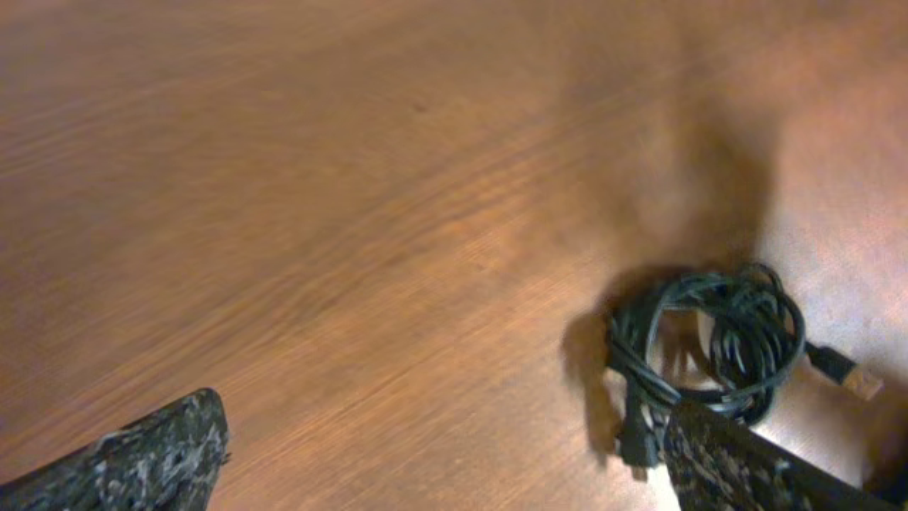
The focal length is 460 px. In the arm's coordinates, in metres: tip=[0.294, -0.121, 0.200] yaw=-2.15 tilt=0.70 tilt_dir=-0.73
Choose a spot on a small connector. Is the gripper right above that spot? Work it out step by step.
Small connector: at (833, 364)
Where the gripper would land: (410, 381)
Offset right in the picture ≈ 0.238 m
Offset up in the picture ≈ 0.013 m
Picture right, in the arm's axes = (cos(yaw), sin(yaw)) = (cos(-2.15), sin(-2.15)) = (-0.547, -0.837)
Picture up, in the arm's axes = (-sin(yaw), cos(yaw)) = (0.837, -0.547)
Move = offset right × picture right + offset up × picture up = 0.238 × (-0.547, -0.837) + 0.013 × (0.837, -0.547) = (-0.119, -0.206) m
Goal = tip + move = (0.294, -0.121) + (-0.119, -0.206) = (0.175, -0.327) m
Distance to move = √((-0.119)² + (-0.206)²) = 0.238 m
Lined up (within 0.02 m)? 0.238 ≥ 0.02, so no
